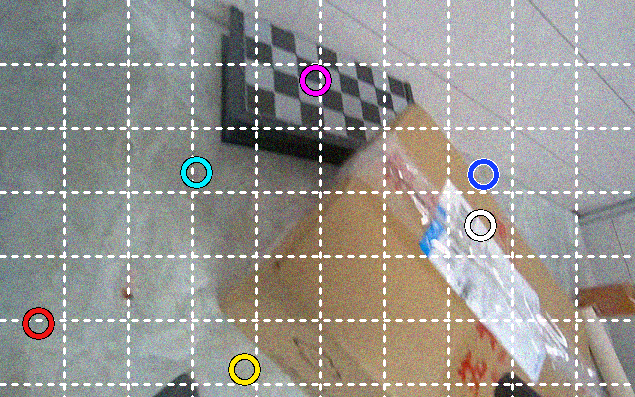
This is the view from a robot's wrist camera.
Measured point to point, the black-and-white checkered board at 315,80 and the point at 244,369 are 272 mm apart.
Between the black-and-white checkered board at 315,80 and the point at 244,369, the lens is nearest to the point at 244,369.
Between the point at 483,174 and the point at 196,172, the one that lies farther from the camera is the point at 483,174.
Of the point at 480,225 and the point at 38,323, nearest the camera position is the point at 38,323.
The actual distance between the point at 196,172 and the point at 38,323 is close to 140 mm.
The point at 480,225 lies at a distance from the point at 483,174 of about 331 mm.
